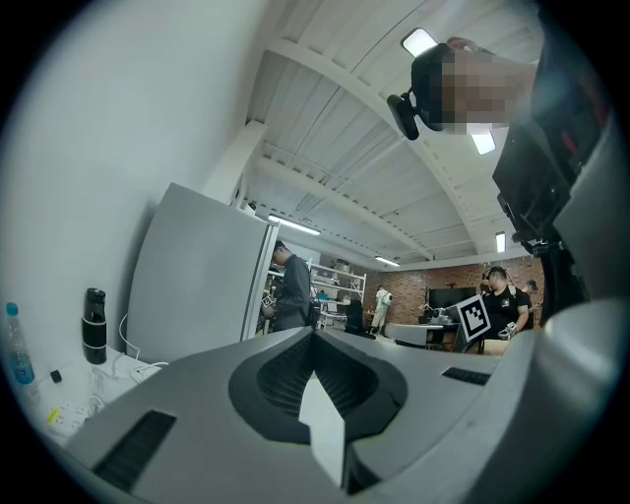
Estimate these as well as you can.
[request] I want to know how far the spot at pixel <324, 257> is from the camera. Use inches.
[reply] 170 in.
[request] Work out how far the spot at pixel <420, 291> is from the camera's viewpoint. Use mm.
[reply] 4098 mm.
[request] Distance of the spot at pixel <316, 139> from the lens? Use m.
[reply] 1.61 m.
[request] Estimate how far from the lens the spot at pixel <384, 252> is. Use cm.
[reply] 456 cm.
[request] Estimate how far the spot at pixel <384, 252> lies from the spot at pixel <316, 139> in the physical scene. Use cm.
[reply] 397 cm.
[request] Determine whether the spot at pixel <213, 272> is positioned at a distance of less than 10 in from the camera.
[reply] Nope.
